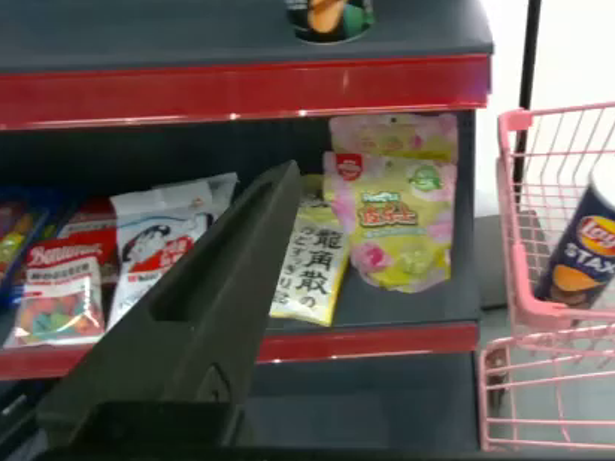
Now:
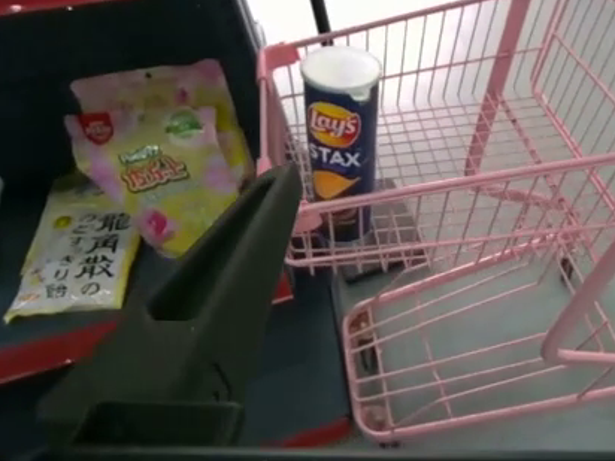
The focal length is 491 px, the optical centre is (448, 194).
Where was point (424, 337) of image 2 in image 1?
[553, 389]
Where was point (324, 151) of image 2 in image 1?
[584, 254]
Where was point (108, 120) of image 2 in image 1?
[360, 161]
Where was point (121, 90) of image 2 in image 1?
[368, 130]
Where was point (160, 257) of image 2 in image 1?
[363, 282]
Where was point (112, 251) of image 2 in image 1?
[326, 269]
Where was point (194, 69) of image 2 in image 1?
[434, 120]
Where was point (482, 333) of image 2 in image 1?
[611, 398]
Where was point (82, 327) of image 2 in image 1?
[296, 335]
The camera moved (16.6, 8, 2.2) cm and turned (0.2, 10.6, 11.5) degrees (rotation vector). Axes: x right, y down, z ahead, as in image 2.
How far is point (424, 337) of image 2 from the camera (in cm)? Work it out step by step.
In image 1: (553, 389)
Lens distortion: small
Without the rotation = (553, 389) rotated by (-0.2, -10.6, -11.5) degrees = (497, 370)
Disparity in x = 497 - 424 = 73 px
Pixels from centre = 497 - 448 = 49 px
Depth = (focal length × move right - pixels from centre × move ahead) / disparity = (491 × 16.6 - 49 × 2.2) / 73 = (8150.6 - 107.8) / 73 = 8042.8 / 73 = 110.2 cm
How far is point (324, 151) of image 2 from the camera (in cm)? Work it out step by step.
In image 1: (584, 254)
Lens distortion: small
Without the rotation = (584, 254) rotated by (-0.2, -10.6, -11.5) degrees = (500, 235)
Disparity in x = 500 - 324 = 176 px
Pixels from centre = 500 - 448 = 52 px
Depth = (focal length × move right - pixels from centre × move ahead) / disparity = (491 × 16.6 - 52 × 2.2) / 176 = (8150.6 - 114.4) / 176 = 8036.2 / 176 = 45.7 cm
